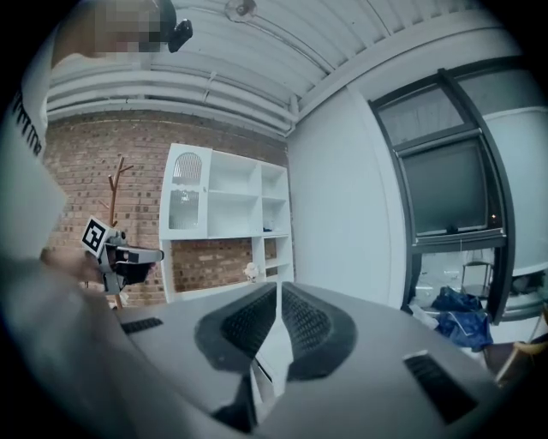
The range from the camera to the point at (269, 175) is 131.3 centimeters.
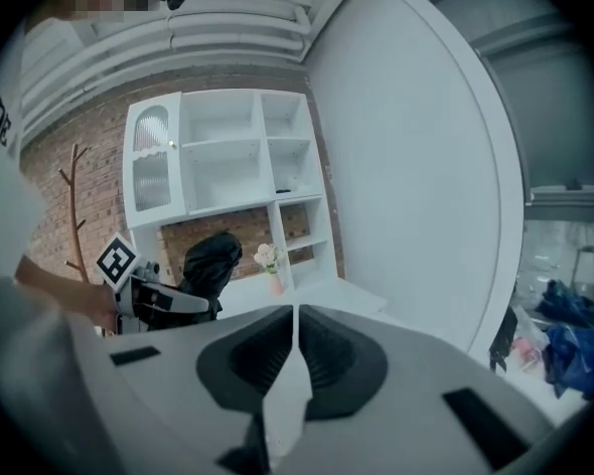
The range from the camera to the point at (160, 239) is 76.8 centimeters.
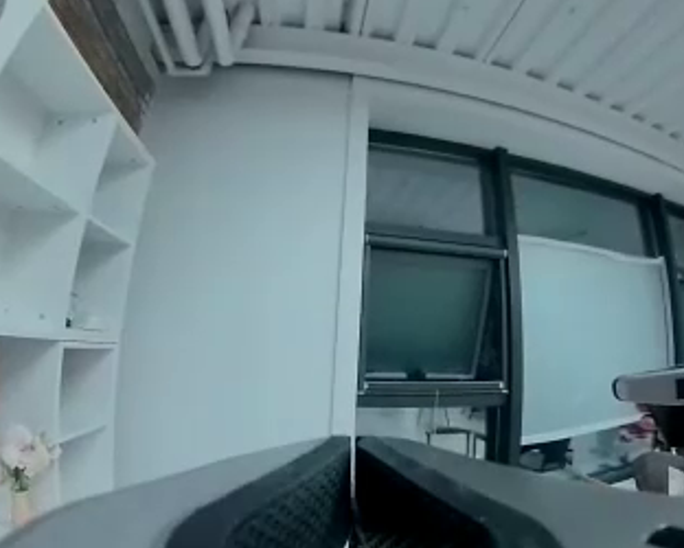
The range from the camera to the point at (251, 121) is 154.3 centimeters.
